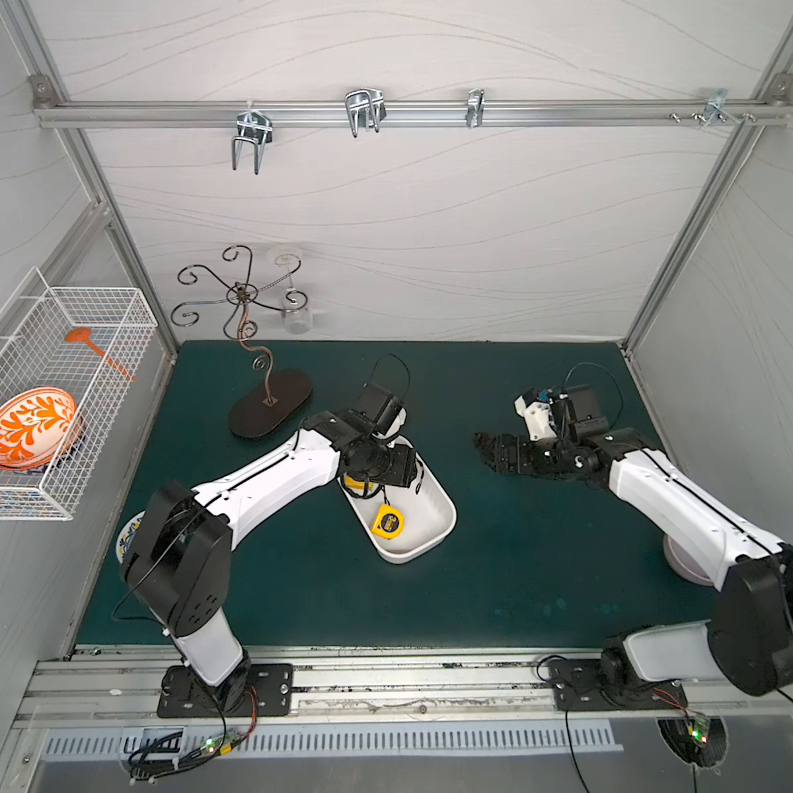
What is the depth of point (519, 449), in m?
0.77
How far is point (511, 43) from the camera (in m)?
0.77
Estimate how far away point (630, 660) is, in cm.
64.5
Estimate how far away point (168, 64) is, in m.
0.79
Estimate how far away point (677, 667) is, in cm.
57.2
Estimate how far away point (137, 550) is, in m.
0.48
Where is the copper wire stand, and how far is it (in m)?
(287, 391), 1.088 m
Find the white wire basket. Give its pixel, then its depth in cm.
(26, 421), 64.7 cm
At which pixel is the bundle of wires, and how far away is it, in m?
(223, 741), 0.687 m
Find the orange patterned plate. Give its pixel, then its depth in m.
(32, 428), 0.651 m
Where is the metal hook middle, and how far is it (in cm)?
(366, 107), 78.2 cm
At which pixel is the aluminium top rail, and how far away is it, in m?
(50, 112), 0.780 m
